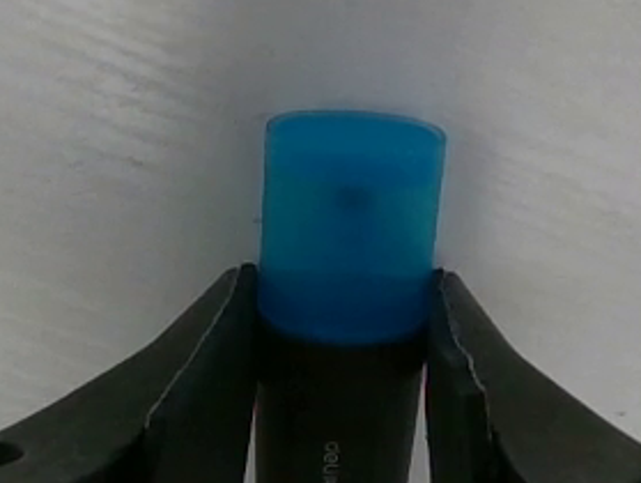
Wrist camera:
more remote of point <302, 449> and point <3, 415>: point <3, 415>
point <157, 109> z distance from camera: 13.9 centimeters
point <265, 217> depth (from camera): 13.5 centimeters
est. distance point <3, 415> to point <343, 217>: 7.9 centimeters
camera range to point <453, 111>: 13.8 centimeters
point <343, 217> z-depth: 12.7 centimeters
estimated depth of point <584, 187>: 14.3 centimeters
